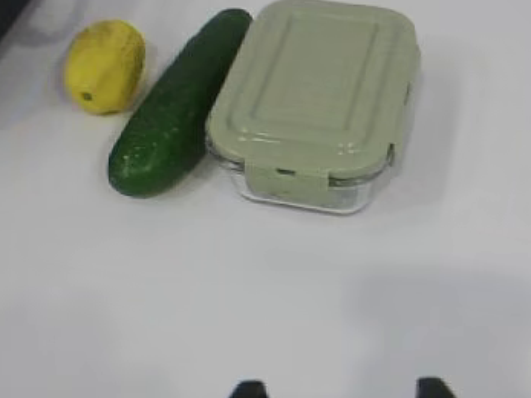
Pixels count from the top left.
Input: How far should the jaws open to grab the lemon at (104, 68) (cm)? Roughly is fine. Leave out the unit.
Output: 5
